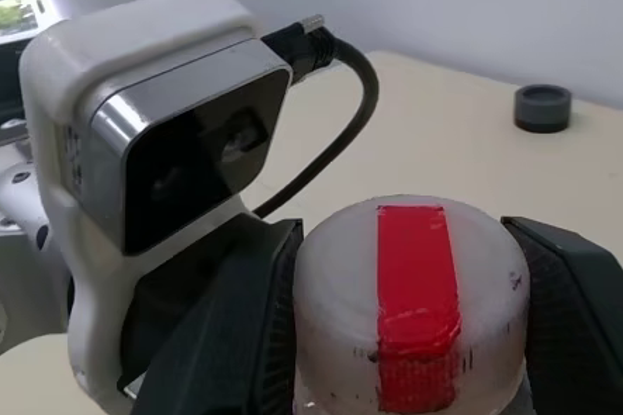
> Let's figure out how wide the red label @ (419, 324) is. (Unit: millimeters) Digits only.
11
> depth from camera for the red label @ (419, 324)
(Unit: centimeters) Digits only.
7.5
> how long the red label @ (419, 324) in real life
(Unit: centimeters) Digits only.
3.2
